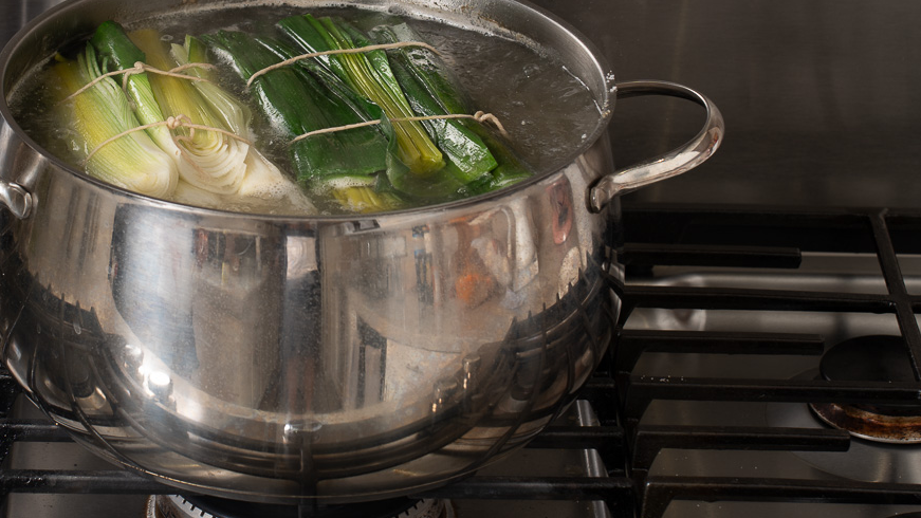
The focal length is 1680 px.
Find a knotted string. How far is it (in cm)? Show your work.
Pixel: (406, 119)
Edges: (290, 140), (498, 119)
Span in the image = √((498 - 290)² + (140 - 119)²) = 209 px
Physical span ≈ 9.8 cm
Depth = focal length × physical span / span in the image = 1680 × 9.8 / 209 = 78.8 cm
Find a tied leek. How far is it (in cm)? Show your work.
Pixel: (111, 129)
Edges: (60, 61), (159, 197)
Span in the image = √((159 - 60)² + (197 - 61)²) = 168 px
Physical span ≈ 7.8 cm
Depth = focal length × physical span / span in the image = 1680 × 7.8 / 168 = 78.0 cm
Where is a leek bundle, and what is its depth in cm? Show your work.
Pixel: (196, 126)
Edges: (105, 24), (292, 209)
Span in the image = √((292 - 105)² + (209 - 24)²) = 263 px
Physical span ≈ 12.2 cm
Depth = focal length × physical span / span in the image = 1680 × 12.2 / 263 = 77.9 cm
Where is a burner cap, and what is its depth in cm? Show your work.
Pixel: (291, 513)
Edges: (184, 500), (418, 502)
Span in the image = √((418 - 184)² + (502 - 500)²) = 234 px
Physical span ≈ 10.5 cm
Depth = focal length × physical span / span in the image = 1680 × 10.5 / 234 = 75.4 cm
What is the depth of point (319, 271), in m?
0.653
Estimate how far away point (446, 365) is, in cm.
67.7
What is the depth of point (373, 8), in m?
0.864
